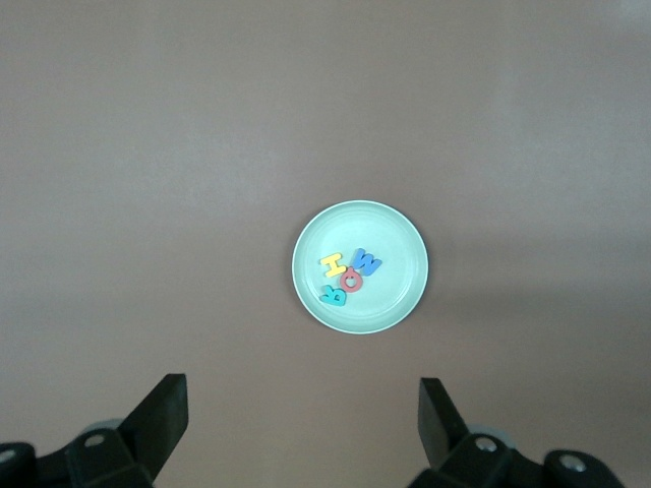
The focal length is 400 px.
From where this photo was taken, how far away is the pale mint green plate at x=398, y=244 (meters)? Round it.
0.59 meters, roughly.
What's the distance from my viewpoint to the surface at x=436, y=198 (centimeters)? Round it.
About 59 centimeters from the camera.
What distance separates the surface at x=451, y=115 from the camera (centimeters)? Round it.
Roughly 57 centimeters.
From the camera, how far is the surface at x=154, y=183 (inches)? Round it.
Roughly 24 inches.
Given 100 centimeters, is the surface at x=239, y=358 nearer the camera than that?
yes
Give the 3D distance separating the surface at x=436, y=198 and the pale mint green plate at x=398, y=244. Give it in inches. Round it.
Just about 4 inches.
